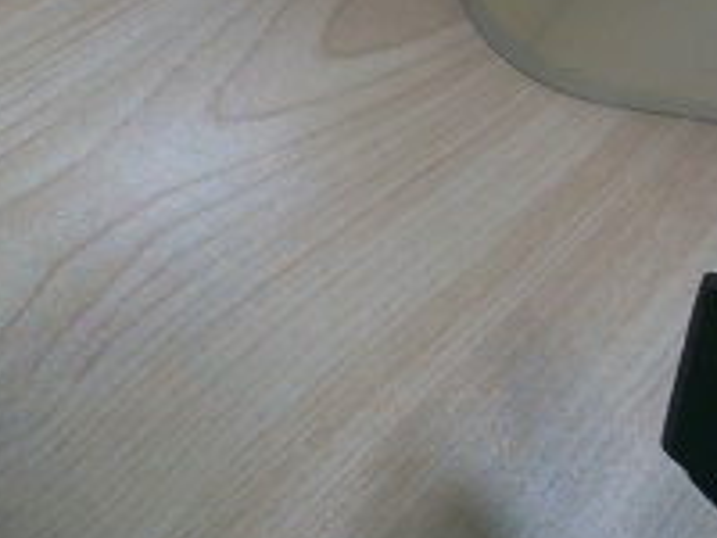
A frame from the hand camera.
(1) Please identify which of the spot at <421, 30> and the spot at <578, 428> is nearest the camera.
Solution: the spot at <578, 428>
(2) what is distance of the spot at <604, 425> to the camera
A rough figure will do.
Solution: approximately 5 in
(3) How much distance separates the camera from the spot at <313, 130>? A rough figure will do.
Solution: approximately 5 in
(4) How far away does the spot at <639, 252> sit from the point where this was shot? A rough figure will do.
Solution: approximately 6 in
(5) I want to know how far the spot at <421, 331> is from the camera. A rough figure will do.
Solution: approximately 5 in
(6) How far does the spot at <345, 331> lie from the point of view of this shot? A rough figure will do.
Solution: approximately 5 in
